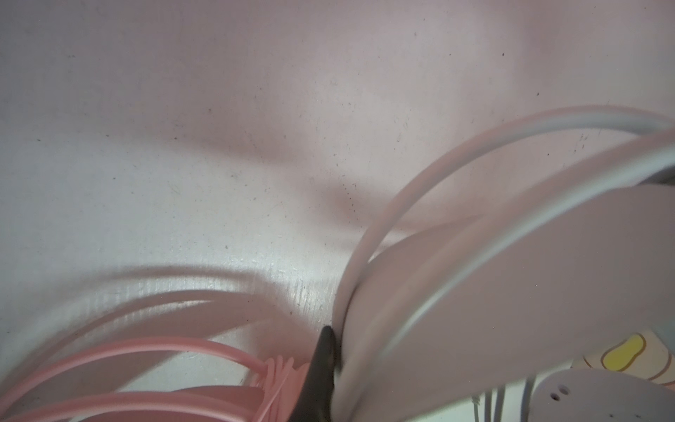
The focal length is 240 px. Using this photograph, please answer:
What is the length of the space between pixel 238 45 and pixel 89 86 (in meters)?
0.066

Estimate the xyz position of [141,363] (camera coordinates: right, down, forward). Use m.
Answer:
(-0.119, 0.087, 0.141)

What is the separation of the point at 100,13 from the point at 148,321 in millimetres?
143

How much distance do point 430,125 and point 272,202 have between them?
13.0cm

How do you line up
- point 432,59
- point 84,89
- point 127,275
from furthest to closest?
point 432,59, point 127,275, point 84,89

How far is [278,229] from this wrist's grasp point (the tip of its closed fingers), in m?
0.080

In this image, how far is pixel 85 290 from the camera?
12.0 centimetres

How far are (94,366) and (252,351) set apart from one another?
85mm

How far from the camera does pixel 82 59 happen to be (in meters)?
0.099

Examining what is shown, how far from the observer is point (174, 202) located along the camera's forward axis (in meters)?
0.126

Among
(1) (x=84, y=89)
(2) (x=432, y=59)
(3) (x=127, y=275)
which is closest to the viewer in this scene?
(1) (x=84, y=89)

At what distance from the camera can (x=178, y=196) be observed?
4.97 inches

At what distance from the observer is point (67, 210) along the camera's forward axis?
0.110m

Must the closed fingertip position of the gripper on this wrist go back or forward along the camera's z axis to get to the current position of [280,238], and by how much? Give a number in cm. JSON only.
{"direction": "forward", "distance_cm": 6.2}

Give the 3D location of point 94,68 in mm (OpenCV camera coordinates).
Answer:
(-105, -56, 101)

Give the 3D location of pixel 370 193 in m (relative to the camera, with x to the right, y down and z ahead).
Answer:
(0.023, -0.009, 0.175)

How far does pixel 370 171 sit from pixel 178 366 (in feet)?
0.573

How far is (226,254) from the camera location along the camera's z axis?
0.144 meters

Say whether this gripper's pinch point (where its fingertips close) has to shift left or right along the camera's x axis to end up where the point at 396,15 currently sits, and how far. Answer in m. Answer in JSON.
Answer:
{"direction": "right", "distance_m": 0.037}

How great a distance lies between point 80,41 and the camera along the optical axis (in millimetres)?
98

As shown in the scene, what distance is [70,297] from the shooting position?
0.119m

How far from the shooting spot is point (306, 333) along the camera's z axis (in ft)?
0.611

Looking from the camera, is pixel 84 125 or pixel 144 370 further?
pixel 144 370

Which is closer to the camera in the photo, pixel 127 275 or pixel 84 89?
pixel 84 89

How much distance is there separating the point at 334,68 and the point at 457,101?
4.17 inches

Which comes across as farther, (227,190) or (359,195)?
(359,195)

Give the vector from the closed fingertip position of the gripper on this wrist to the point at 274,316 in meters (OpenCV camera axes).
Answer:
(-0.046, 0.023, 0.076)
